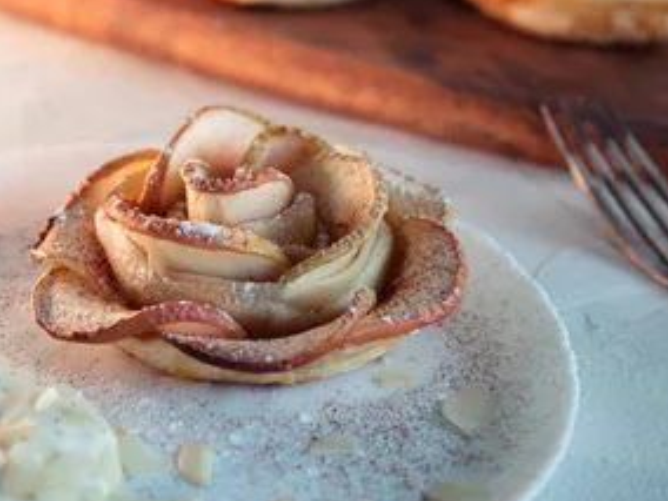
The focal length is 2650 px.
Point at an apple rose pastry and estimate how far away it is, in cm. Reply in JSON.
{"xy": [245, 255], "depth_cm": 52.8}
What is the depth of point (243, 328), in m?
0.53
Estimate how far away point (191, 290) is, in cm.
52.7
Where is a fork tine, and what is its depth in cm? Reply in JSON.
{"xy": [600, 184], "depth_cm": 63.3}
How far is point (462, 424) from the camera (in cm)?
51.4
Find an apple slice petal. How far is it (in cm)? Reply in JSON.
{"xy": [114, 316], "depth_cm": 52.3}
